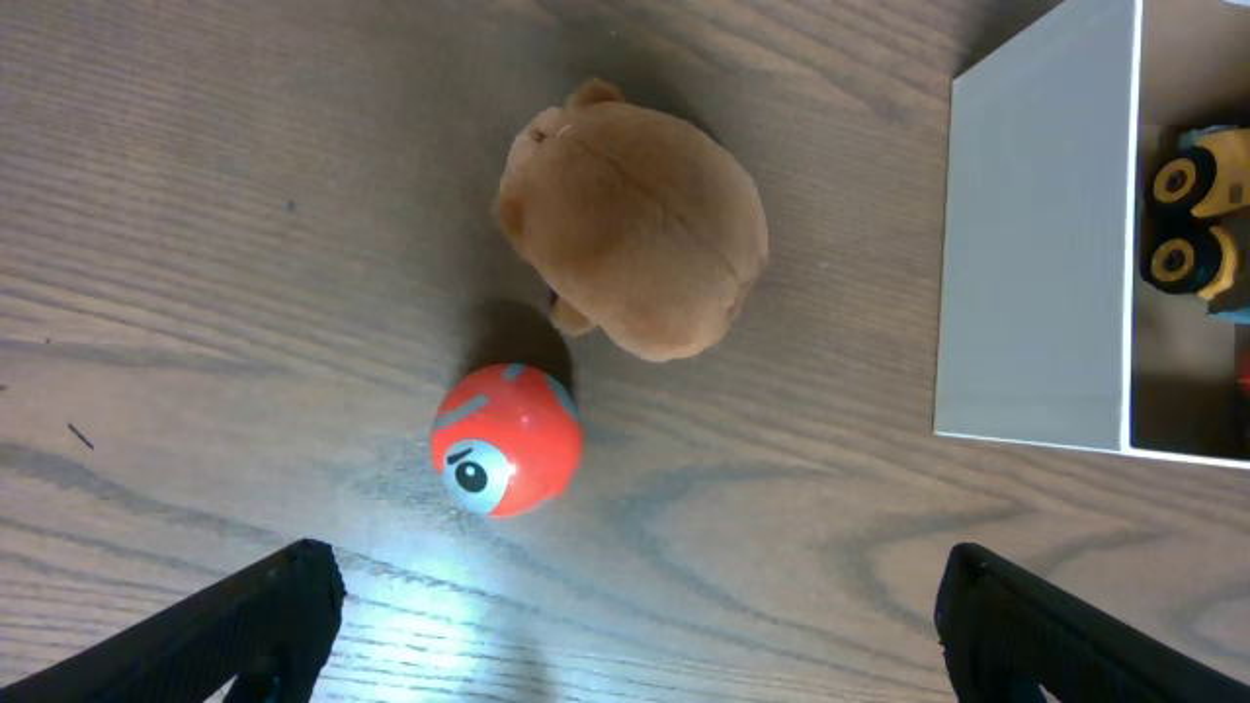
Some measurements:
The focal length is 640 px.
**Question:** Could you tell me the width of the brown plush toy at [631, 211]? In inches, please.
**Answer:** Around 4.0 in.

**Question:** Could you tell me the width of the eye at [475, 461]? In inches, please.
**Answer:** Around 1.0 in.

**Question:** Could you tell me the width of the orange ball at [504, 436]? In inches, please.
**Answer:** Around 2.1 in.

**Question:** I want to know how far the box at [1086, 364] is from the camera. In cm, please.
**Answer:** Around 22.8 cm.

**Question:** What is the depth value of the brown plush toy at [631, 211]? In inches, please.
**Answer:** Around 8.5 in.

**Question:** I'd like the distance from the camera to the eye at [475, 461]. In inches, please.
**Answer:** Around 8.8 in.

